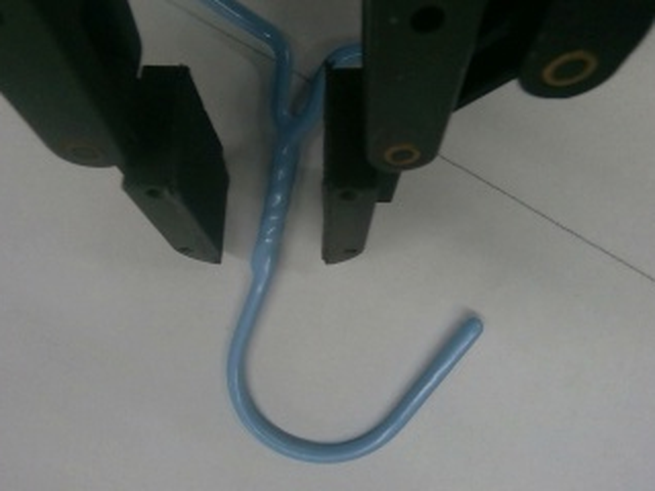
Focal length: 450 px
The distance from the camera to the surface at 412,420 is 4.6 inches.
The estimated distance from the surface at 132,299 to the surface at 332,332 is 2.0 inches.
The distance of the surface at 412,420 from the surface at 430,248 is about 1.8 inches.
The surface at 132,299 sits 4.3 inches from the camera.
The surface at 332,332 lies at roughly 4.5 inches from the camera.
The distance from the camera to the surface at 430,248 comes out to 4.5 inches.
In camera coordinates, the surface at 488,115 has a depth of 4.4 inches.
